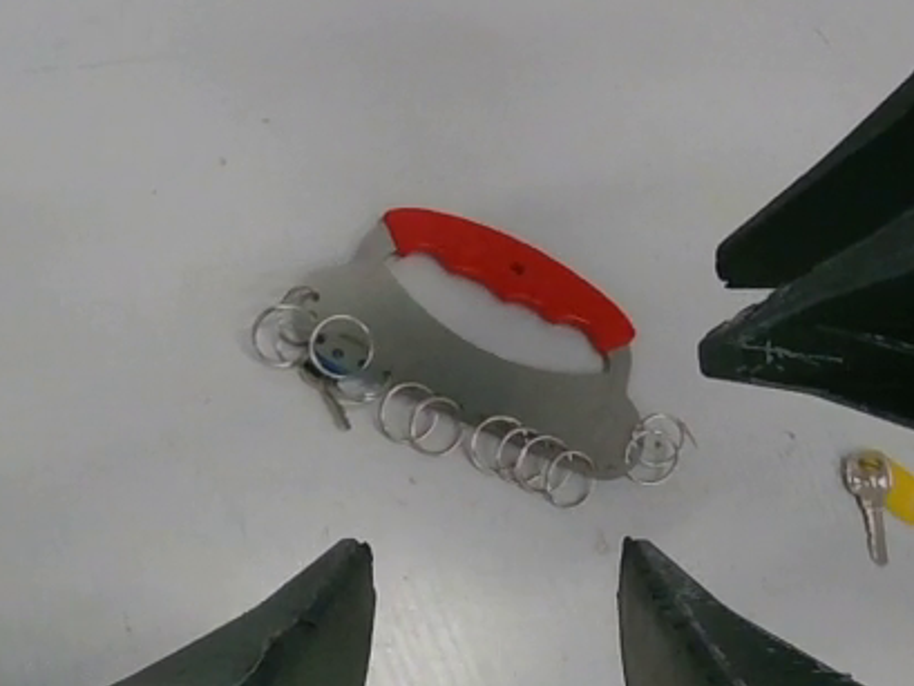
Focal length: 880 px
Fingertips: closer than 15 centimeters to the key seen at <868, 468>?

Nope

